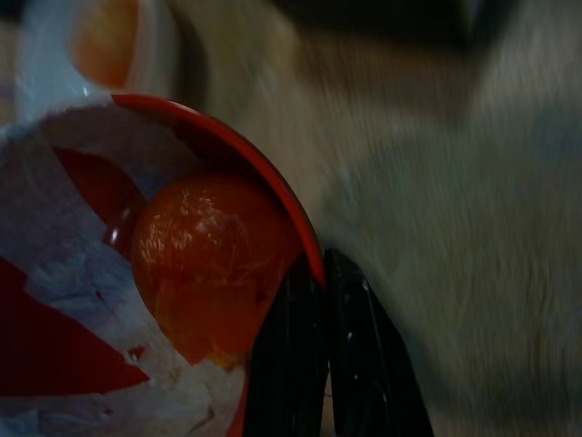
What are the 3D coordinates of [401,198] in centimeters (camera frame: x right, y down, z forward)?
(5.1, -0.9, 16.8)

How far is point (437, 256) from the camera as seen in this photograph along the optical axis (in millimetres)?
159

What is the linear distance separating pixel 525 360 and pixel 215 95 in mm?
202

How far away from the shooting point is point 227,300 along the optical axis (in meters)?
0.124

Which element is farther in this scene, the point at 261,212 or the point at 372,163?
the point at 372,163

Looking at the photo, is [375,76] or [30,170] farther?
[375,76]

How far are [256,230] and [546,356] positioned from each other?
123mm

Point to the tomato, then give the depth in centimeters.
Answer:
[210, 256], 11.9 centimeters

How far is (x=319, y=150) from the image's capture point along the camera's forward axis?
186mm

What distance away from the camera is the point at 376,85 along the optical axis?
0.170 m

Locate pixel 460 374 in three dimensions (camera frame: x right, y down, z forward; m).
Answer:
(0.073, 0.067, 0.155)

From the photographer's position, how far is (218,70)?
0.205 meters

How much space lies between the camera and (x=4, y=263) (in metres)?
0.140

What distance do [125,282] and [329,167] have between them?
10.9 centimetres

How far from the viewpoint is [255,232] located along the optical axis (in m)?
0.119

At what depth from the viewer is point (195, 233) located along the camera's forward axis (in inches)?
4.69

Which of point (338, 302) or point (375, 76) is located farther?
point (375, 76)

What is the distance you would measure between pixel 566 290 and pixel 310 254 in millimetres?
110
